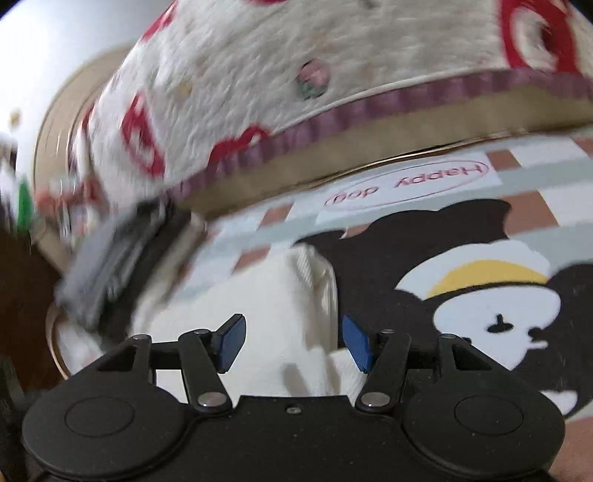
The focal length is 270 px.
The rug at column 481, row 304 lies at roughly 0.193 metres from the camera.
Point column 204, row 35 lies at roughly 0.402 metres from the camera.
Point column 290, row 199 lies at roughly 0.538 metres from the camera.
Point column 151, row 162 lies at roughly 0.691 metres from the camera.
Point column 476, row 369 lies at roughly 0.068 metres from the camera.
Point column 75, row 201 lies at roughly 0.757 metres from the camera.
